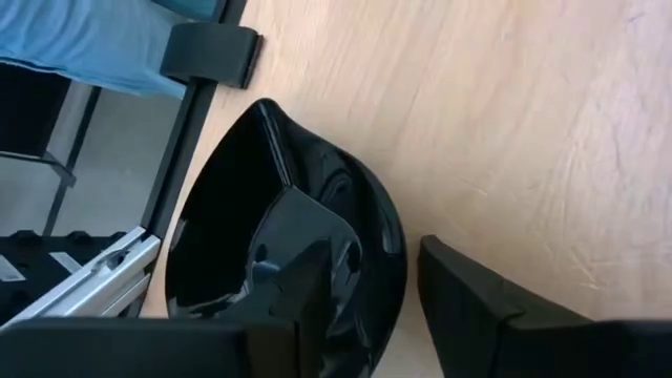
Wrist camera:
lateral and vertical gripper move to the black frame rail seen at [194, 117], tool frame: left: 0.078 m, up: 0.032 m
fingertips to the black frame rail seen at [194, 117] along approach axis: 0.065 m
